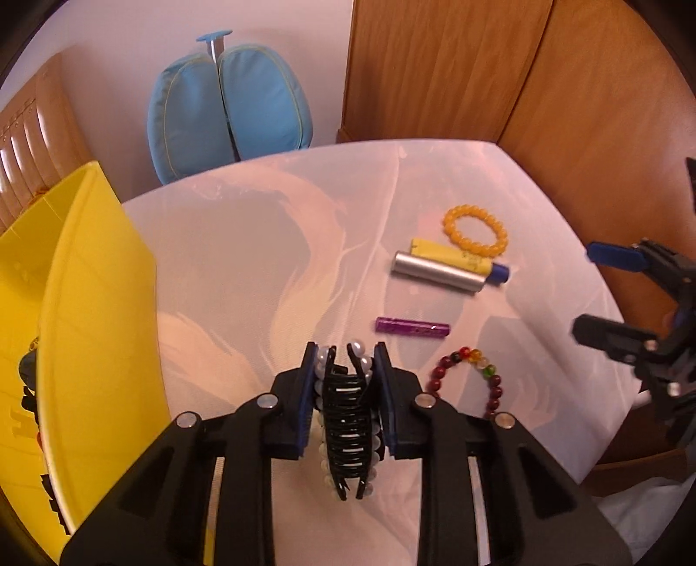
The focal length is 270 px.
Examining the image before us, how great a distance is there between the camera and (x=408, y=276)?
0.749 feet

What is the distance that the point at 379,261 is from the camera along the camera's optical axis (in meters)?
0.234

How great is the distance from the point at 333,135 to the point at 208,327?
3.790 feet

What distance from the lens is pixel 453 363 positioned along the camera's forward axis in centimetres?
19.0

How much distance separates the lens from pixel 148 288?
18.2 centimetres

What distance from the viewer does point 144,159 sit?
77.4 cm

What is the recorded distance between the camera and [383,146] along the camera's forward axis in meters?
0.330

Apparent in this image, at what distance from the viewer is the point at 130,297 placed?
145 millimetres

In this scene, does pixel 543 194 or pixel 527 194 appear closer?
pixel 527 194

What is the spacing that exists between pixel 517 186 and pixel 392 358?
0.340m

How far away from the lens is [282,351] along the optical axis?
0.187 meters

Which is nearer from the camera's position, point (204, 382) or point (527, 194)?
point (204, 382)

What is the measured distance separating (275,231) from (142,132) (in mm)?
992

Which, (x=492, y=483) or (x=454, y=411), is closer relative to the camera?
(x=492, y=483)

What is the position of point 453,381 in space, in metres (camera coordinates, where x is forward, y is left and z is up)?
(0.185, -0.084, -0.074)

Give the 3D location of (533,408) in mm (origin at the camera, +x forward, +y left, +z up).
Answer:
(173, -166, -108)

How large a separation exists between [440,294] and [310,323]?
0.374 ft

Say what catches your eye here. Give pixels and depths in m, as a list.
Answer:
- glossy white marbled tabletop [244, 270]: 0.218 m
